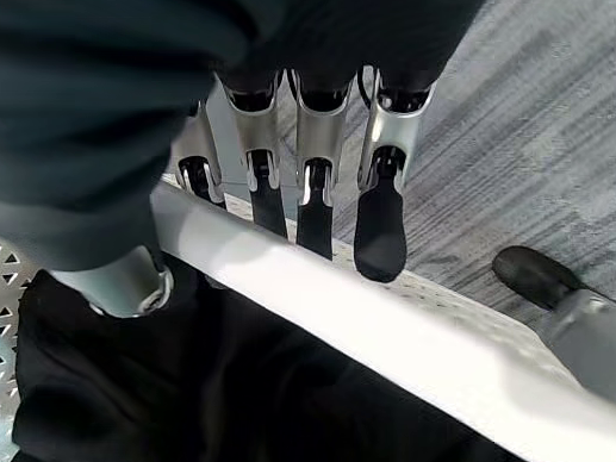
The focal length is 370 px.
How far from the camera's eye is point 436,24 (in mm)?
72

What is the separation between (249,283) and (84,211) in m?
0.041

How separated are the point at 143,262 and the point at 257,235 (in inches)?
1.04

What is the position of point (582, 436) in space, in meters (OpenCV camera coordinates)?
(0.051, 0.039, 0.070)

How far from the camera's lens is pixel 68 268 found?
0.068 metres

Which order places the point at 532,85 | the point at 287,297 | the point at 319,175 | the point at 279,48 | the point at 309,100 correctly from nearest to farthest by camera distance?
the point at 279,48 → the point at 287,297 → the point at 309,100 → the point at 319,175 → the point at 532,85

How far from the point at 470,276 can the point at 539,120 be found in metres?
0.262

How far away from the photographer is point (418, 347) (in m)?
0.082

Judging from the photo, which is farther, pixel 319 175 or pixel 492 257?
pixel 492 257

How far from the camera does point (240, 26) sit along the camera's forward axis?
5.8cm

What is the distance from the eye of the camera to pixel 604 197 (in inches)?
23.24

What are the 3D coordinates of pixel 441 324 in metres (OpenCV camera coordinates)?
(0.029, 0.021, 0.084)

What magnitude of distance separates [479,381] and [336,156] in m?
0.096

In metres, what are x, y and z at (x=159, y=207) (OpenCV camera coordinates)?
(-0.038, -0.006, 0.095)

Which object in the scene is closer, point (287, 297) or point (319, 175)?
point (287, 297)

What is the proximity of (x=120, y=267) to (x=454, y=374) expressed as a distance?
0.073 metres

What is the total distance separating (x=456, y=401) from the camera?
80 mm

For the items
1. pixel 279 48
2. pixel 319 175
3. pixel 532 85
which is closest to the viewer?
pixel 279 48

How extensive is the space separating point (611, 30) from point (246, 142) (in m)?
0.625

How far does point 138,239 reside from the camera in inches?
2.96

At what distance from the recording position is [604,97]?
1.852 ft

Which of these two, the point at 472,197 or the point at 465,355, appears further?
the point at 472,197

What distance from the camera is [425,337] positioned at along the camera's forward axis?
8.3cm
